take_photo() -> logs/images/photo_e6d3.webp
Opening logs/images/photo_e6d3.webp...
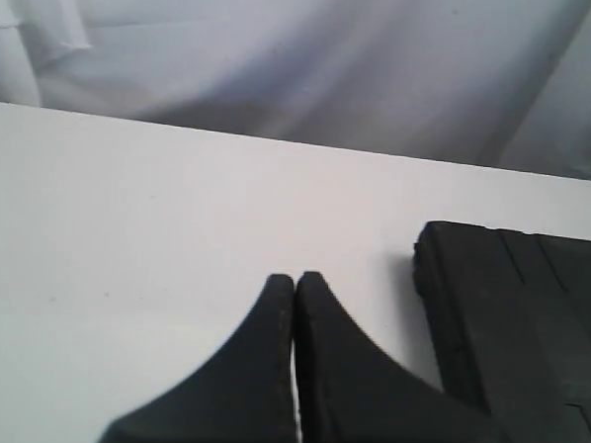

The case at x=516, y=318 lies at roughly 399 mm from the camera.
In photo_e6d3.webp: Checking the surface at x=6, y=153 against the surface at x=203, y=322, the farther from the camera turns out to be the surface at x=6, y=153.
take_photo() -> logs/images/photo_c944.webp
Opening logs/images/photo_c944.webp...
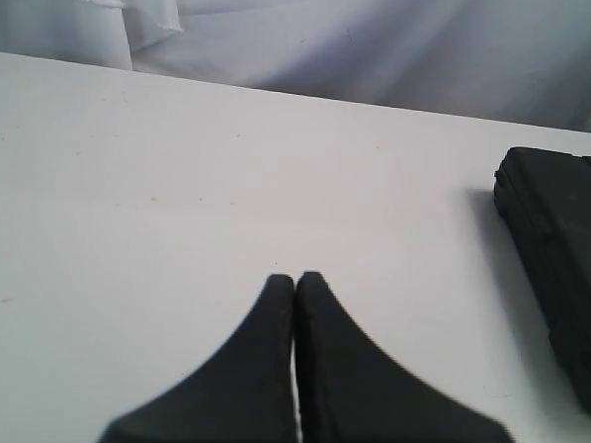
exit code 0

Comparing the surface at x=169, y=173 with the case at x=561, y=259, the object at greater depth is the surface at x=169, y=173.
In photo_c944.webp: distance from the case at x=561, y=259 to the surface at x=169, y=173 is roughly 350 mm
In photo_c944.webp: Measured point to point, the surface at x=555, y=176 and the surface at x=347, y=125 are 254 mm apart.
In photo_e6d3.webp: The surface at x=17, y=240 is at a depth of 462 mm.
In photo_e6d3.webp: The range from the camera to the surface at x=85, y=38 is 732 mm.
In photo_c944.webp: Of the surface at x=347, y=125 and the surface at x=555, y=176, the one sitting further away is the surface at x=347, y=125.
